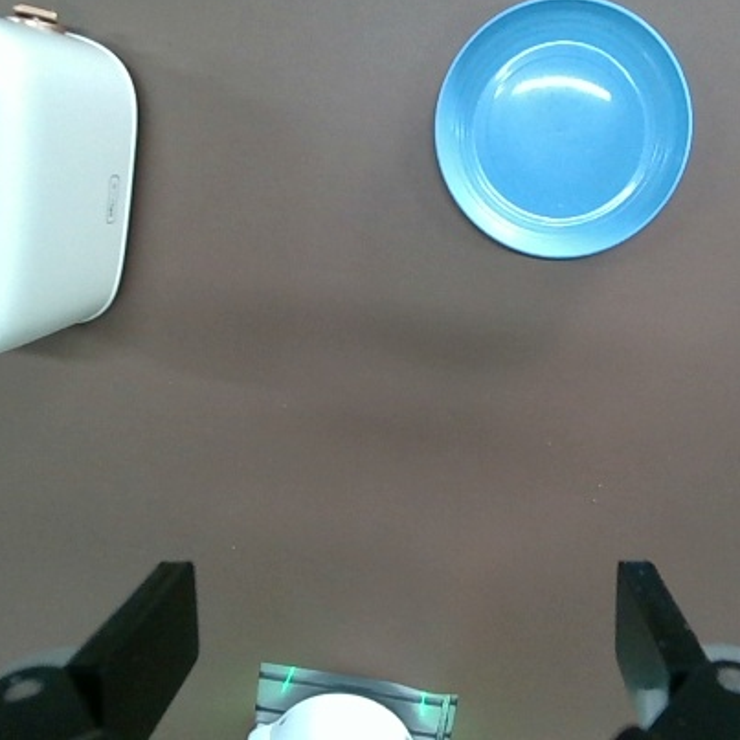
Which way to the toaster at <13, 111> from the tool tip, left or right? left
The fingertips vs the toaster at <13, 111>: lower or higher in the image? lower
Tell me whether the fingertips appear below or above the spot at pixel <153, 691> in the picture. above
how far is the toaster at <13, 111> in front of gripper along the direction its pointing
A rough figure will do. 28 centimeters
